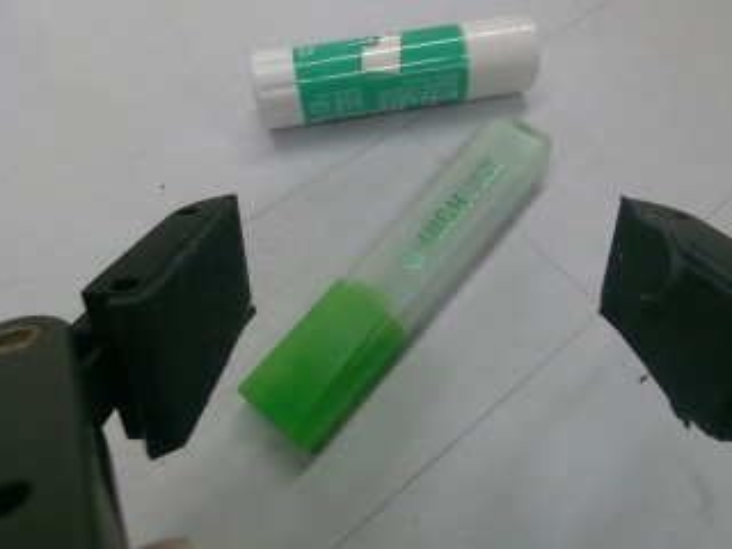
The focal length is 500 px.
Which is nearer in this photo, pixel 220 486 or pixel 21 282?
pixel 220 486

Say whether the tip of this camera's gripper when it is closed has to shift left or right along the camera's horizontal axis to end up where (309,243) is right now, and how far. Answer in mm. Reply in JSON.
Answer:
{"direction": "left", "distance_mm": 28}

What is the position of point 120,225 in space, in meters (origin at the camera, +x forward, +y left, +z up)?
(0.165, 0.079, 0.016)

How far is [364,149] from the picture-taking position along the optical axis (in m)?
0.17

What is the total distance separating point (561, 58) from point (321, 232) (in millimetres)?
118

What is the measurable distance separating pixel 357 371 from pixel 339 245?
0.151ft

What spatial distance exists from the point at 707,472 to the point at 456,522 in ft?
0.21

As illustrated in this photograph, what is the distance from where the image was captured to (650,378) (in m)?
0.13

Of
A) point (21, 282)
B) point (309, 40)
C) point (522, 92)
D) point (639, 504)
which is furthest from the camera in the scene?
point (309, 40)

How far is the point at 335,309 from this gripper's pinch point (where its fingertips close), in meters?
0.03

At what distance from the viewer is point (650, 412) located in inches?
4.98

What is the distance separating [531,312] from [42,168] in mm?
172

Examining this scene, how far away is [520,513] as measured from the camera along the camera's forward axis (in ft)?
0.39

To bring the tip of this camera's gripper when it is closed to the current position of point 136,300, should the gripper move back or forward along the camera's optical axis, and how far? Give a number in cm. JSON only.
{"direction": "back", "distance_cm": 3.6}

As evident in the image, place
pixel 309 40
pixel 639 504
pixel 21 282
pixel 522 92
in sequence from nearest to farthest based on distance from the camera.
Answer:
pixel 639 504, pixel 21 282, pixel 522 92, pixel 309 40

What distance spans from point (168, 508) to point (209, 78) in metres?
0.15

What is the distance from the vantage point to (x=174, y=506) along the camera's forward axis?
0.12 meters

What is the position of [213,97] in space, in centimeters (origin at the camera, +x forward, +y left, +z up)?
(19.0, 5.7, 6.7)

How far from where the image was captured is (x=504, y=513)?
4.67 inches

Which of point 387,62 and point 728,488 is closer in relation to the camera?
point 728,488

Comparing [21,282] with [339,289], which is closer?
[339,289]

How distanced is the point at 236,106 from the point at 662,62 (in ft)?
0.54

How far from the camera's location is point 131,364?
75 mm

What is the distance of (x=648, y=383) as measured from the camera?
130mm

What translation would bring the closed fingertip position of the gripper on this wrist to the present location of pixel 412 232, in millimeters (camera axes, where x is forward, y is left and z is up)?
(34, -3, 7)

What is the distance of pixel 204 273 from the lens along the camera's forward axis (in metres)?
0.09

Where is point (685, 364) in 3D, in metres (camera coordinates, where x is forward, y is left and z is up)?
(0.079, -0.053, -0.015)
